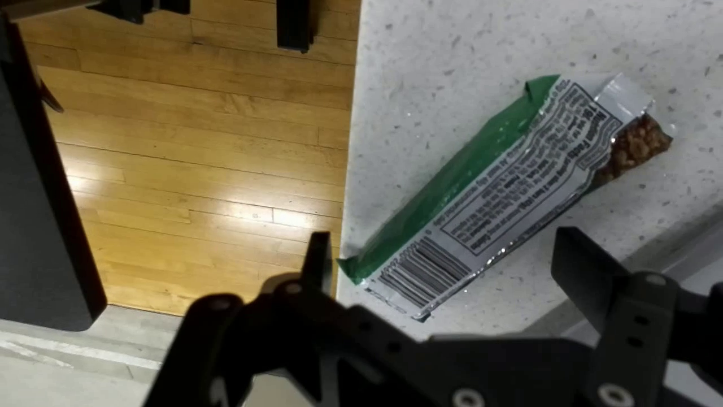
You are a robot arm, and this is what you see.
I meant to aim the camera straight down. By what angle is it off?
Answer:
About 34 deg
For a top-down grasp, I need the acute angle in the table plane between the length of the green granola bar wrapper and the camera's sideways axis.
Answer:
About 46 deg
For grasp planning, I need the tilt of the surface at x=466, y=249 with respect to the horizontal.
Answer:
About 6 deg
